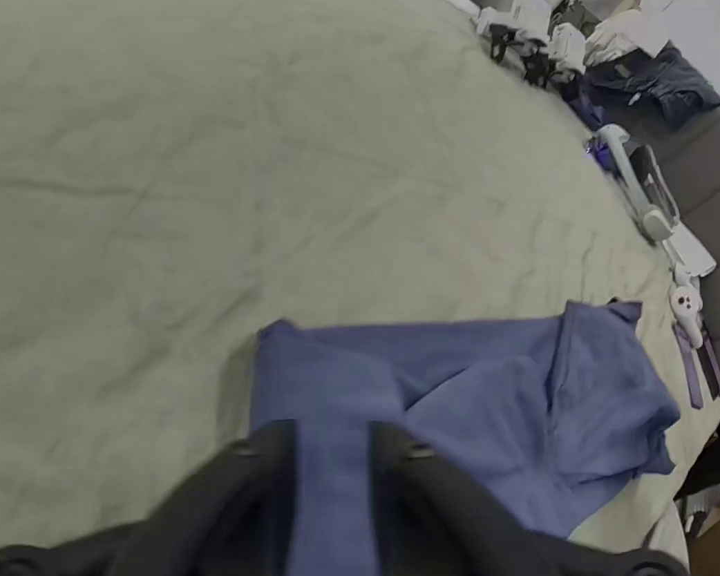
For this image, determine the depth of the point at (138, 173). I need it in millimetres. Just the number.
203
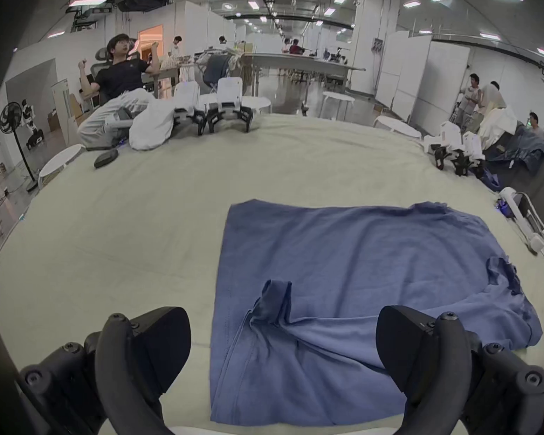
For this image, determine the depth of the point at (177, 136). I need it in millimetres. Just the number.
597
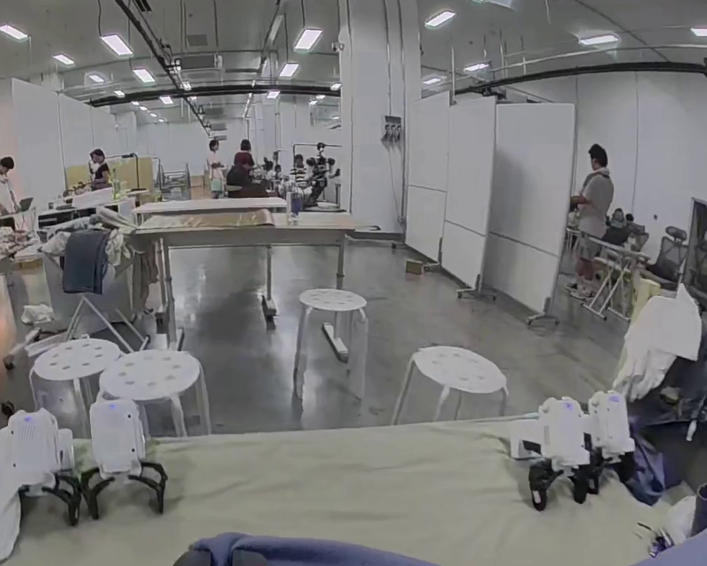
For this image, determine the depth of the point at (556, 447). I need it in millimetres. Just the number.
731
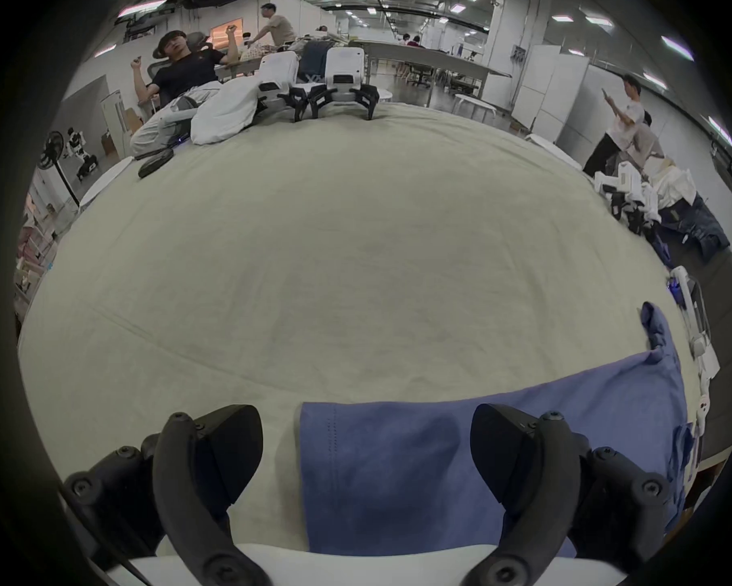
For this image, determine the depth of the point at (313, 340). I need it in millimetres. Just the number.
138
